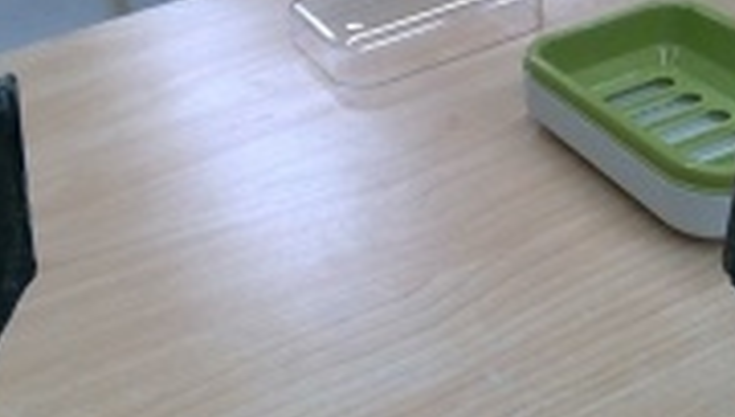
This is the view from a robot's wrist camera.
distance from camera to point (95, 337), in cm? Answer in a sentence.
The estimated depth of point (95, 337) from the camera is 34.0 centimeters.
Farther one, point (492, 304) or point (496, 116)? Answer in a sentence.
Measured from the camera, the farther of point (492, 304) and point (496, 116) is point (496, 116).
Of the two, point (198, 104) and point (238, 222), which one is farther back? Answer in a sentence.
In terms of distance to the camera, between point (198, 104) and point (238, 222) the larger belongs to point (198, 104).
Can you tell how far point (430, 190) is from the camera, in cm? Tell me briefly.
The picture puts point (430, 190) at a depth of 38.6 centimeters.
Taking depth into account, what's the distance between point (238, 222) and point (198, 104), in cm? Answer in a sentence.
The direct distance between point (238, 222) and point (198, 104) works out to 11.3 centimeters.
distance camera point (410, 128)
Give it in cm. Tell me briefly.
The camera sees point (410, 128) at a depth of 42.6 centimeters.
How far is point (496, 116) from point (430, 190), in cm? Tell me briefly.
Between point (496, 116) and point (430, 190), the distance is 6.3 centimeters.
